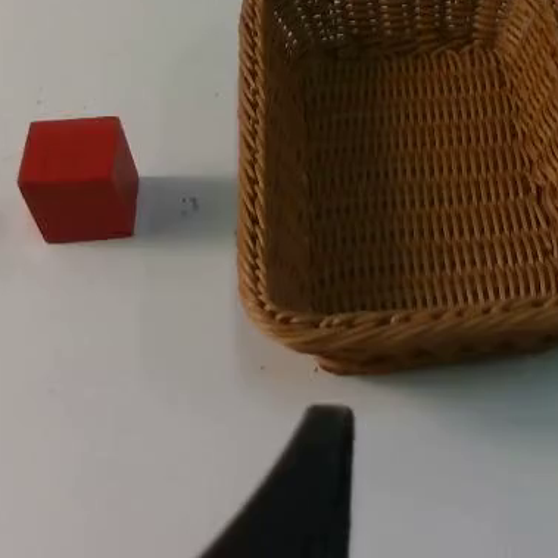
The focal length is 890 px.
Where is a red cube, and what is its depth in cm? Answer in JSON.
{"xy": [77, 181], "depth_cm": 48.5}
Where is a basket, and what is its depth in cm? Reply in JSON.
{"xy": [443, 211], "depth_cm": 52.6}
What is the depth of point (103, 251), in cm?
51.6
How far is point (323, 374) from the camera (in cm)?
46.0
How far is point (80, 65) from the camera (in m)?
0.628
